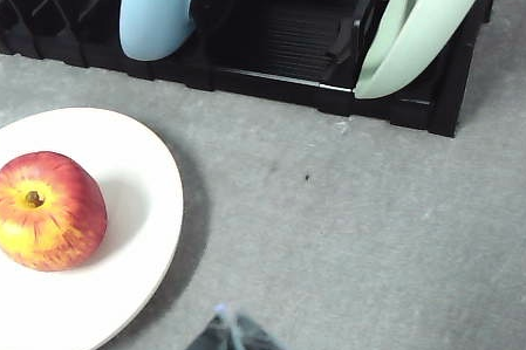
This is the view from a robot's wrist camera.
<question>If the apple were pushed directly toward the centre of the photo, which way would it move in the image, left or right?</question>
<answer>right</answer>
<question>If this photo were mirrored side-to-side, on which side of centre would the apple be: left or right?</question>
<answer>right</answer>
